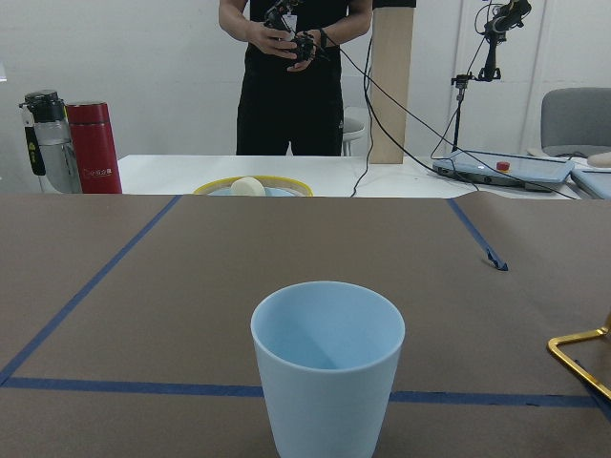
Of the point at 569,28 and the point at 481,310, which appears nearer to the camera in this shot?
the point at 481,310

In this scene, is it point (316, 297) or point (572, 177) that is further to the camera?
point (572, 177)

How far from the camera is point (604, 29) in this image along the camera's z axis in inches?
90.16

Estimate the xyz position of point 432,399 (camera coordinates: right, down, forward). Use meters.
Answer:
(0.083, 0.110, 0.290)

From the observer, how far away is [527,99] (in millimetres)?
2450

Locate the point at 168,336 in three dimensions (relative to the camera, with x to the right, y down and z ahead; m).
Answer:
(-0.110, 0.085, 0.355)

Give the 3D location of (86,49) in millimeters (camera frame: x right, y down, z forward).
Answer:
(-1170, -972, 2359)

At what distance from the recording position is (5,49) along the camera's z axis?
7.737 ft

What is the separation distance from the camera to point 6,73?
240.8 centimetres

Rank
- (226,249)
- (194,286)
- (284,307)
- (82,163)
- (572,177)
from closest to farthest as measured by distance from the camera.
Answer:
(284,307) → (194,286) → (226,249) → (82,163) → (572,177)

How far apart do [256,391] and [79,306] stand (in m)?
0.199

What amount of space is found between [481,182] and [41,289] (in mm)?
957

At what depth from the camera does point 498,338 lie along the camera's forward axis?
0.348 m

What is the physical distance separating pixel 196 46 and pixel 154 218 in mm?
2050

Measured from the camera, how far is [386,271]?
449mm

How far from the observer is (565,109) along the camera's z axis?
196.9 centimetres

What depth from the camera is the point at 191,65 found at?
2.393 metres

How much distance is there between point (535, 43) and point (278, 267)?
2.473 meters

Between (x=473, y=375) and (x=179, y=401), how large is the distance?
20.1cm

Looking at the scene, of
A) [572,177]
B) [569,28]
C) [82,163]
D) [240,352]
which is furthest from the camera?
[569,28]

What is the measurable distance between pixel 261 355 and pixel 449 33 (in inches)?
99.57

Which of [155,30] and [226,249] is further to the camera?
[155,30]

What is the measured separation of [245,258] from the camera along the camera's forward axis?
0.482 metres
